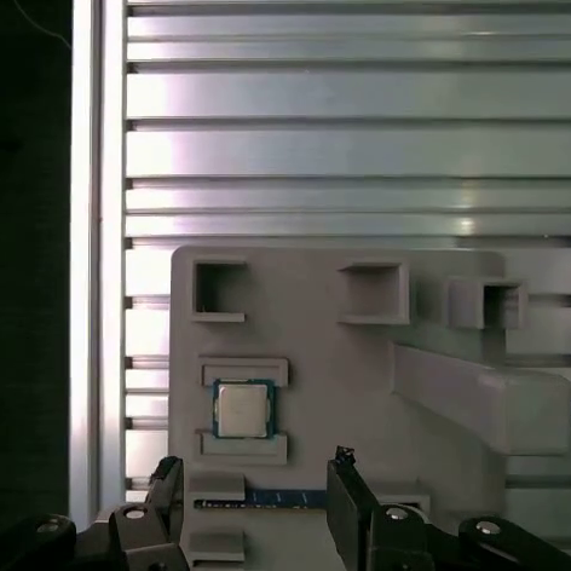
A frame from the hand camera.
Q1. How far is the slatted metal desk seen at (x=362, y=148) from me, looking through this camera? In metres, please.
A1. About 0.323 m from the camera.

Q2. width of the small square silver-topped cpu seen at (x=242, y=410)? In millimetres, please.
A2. roughly 38 mm

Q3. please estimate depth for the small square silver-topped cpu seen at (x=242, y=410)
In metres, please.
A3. The camera is 0.298 m from the small square silver-topped cpu seen at (x=242, y=410).

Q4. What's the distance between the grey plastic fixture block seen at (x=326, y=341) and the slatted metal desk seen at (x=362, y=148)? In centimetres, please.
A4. That's roughly 13.3 cm.

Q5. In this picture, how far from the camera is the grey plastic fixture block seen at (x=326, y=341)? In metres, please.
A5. I'd say 0.312 m.

